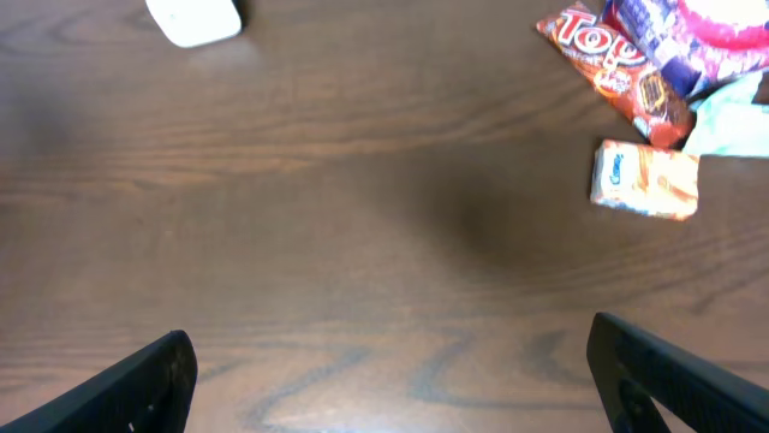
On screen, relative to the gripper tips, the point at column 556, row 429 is lower.
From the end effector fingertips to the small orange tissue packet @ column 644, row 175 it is 12.2 inches.
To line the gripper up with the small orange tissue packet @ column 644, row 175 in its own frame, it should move 8.3 inches to the right and 1.1 inches down.
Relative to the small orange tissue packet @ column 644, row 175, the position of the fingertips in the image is lower.
